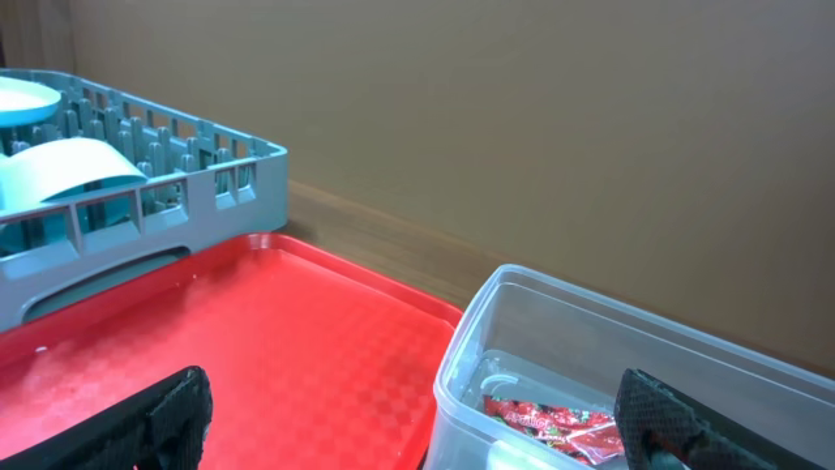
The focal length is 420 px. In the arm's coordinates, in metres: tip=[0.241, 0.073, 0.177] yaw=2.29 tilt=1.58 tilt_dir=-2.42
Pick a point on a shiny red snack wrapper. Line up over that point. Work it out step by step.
Shiny red snack wrapper: pixel (578, 431)
Where the gripper would land: below the image
Error right in the image ≈ 0.164 m
Error up in the image ≈ 0.161 m
Image right, in the arm's axes = (cos(yaw), sin(yaw)) = (cos(2.29), sin(2.29)) = (-0.659, 0.752)
Image up, in the arm's axes = (-sin(yaw), cos(yaw)) = (-0.752, -0.659)
Move = error right · image right + error up · image up = 0.164 · (-0.659, 0.752) + 0.161 · (-0.752, -0.659) = (-0.229, 0.017) m
New position = tip + move = (0.241, 0.073) + (-0.229, 0.017) = (0.012, 0.090) m
Distance to move = √((-0.229)² + 0.017²) = 0.230 m
Lined up already (within 0.02 m)? 0.230 ≥ 0.02, so no
